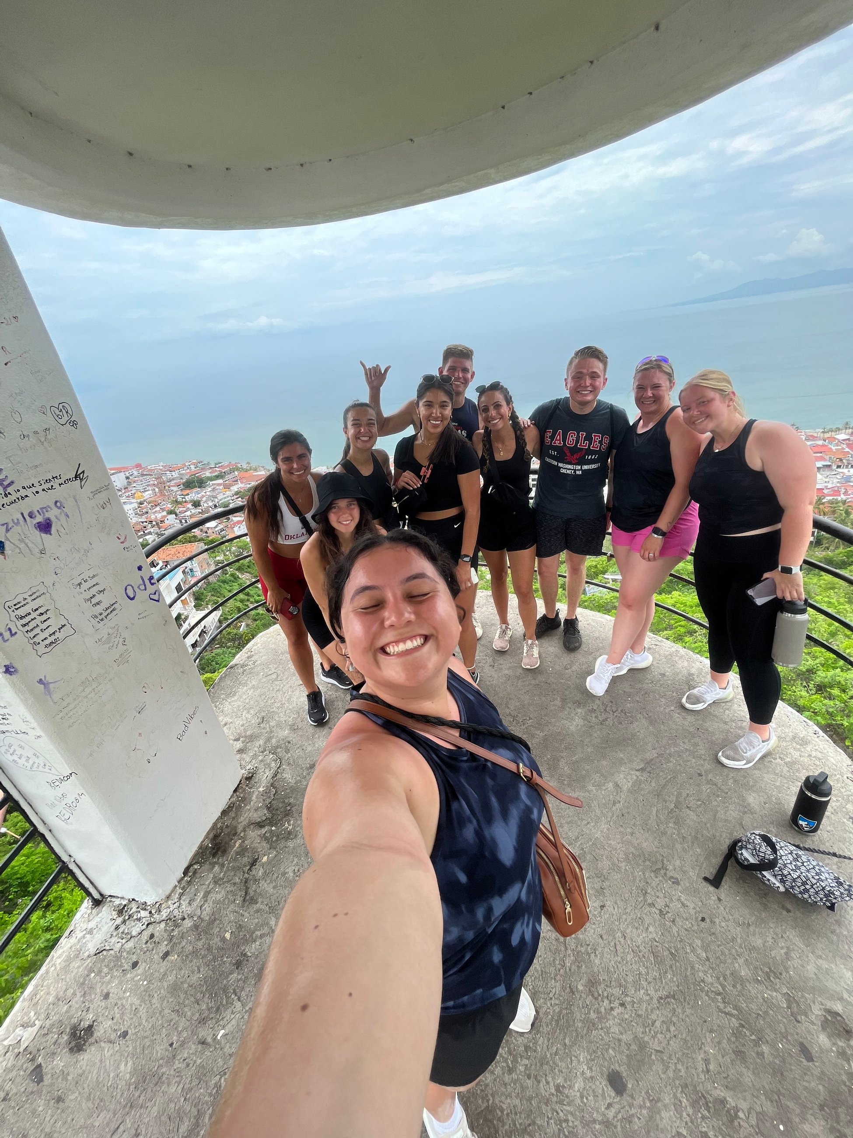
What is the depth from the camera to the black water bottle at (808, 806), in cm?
206.6
